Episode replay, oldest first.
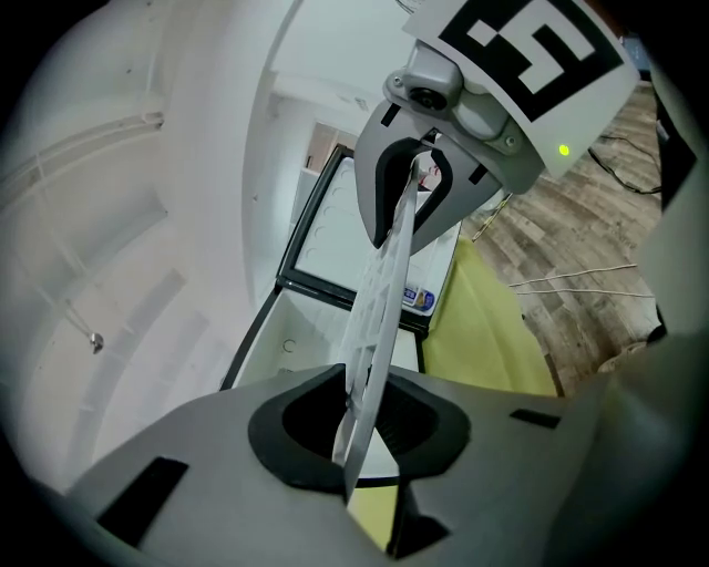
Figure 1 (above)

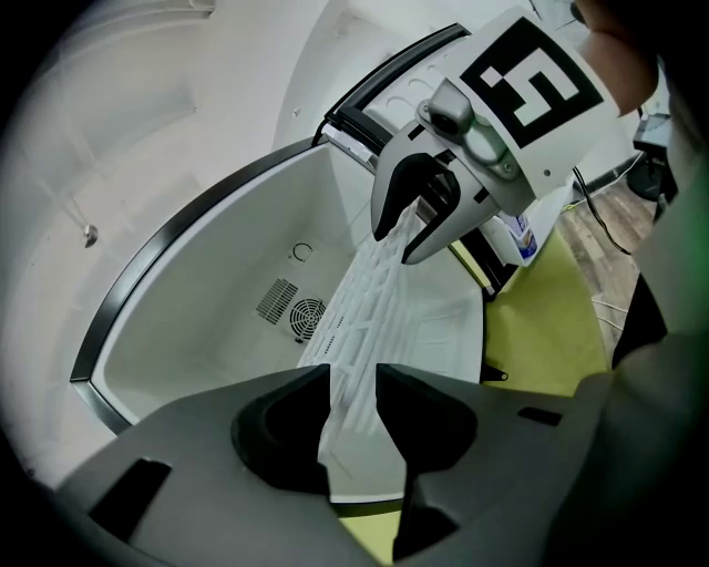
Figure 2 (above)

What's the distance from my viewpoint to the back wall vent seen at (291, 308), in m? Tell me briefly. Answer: It's about 0.32 m away.
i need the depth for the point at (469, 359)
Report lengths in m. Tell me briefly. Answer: Close to 0.26 m.
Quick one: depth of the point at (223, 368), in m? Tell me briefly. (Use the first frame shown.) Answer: 2.40 m.
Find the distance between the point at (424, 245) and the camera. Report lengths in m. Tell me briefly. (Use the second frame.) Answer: The camera is 0.14 m from the point at (424, 245).
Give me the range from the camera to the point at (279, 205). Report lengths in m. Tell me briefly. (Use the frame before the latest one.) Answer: 2.99 m or so.
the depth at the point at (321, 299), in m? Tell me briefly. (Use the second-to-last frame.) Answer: The point at (321, 299) sits about 0.45 m away.
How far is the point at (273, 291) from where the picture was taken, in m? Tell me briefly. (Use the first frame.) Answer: I'd say 0.42 m.
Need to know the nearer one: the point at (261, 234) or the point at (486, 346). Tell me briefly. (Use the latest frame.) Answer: That's the point at (261, 234).
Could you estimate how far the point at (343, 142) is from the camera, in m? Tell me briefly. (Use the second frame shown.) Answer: The camera is 0.22 m from the point at (343, 142).
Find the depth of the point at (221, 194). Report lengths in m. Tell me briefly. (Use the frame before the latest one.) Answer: About 1.45 m from the camera.
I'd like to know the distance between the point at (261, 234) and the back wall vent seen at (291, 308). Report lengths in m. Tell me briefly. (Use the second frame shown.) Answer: Best guess: 0.16 m.
